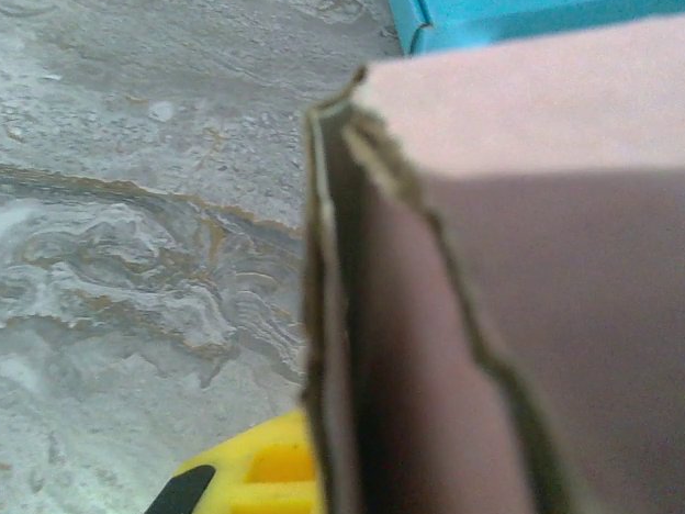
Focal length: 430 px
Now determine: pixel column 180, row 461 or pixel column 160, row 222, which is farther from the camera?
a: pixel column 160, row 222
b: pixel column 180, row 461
a
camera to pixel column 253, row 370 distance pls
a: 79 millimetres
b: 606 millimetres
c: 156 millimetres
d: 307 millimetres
c
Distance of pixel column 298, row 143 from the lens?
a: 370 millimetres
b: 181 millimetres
b
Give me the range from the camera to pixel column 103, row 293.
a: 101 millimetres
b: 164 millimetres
b
